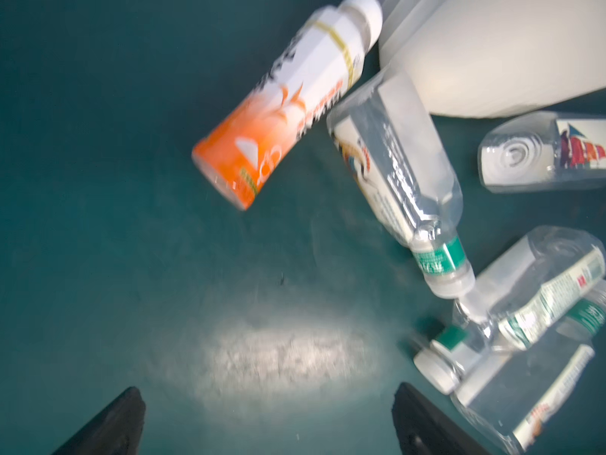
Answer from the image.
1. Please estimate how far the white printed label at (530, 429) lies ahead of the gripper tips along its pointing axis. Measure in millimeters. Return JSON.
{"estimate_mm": 82}
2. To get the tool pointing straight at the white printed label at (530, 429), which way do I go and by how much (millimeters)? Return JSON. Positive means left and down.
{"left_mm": -258, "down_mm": 169}
